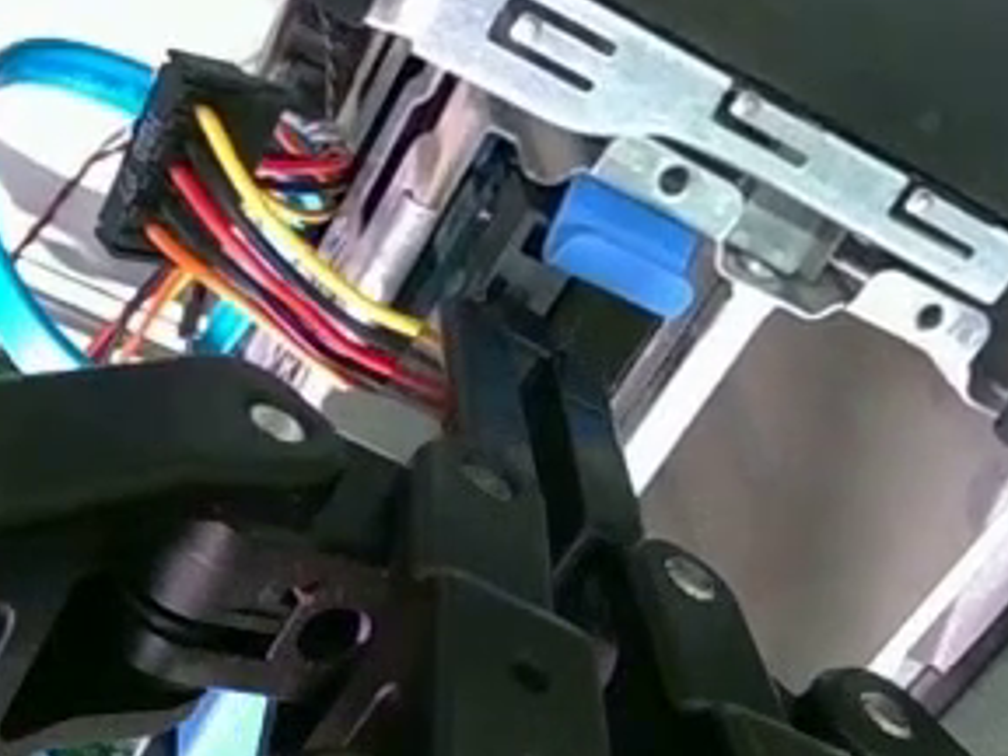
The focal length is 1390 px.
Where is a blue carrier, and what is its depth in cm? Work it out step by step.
Pixel: (614, 236)
Edges: (551, 213), (697, 280)
Span in the image = √((697 − 551)² + (280 − 213)²) = 161 px
Actual span ≈ 1.8 cm
Depth = focal length × actual span ÷ span in the image = 1390 × 1.8 ÷ 161 = 15.5 cm
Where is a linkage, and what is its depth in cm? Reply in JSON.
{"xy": [509, 712], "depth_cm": 8.9}
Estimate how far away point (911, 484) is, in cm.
19.8
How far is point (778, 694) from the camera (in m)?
0.125
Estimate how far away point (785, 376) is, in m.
0.269
